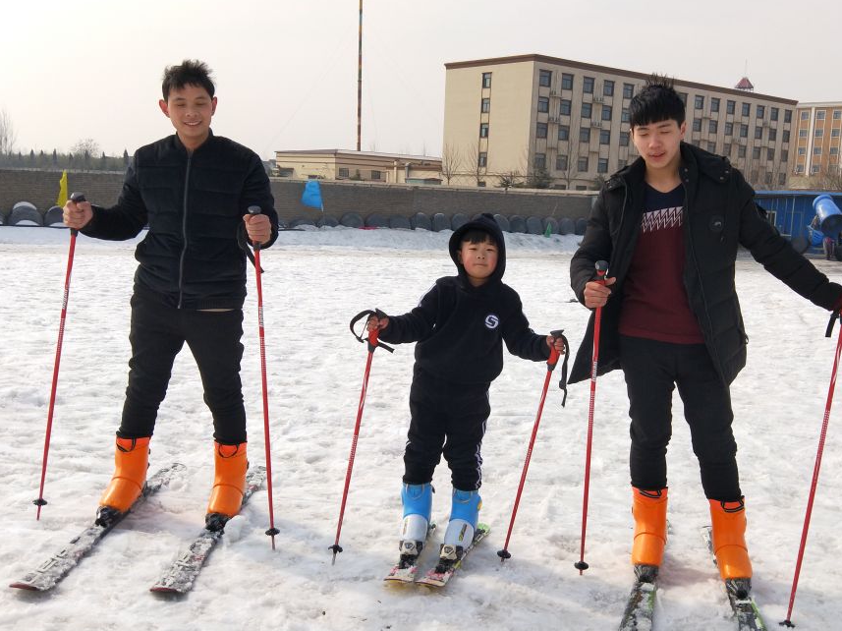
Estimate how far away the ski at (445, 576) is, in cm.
300.4
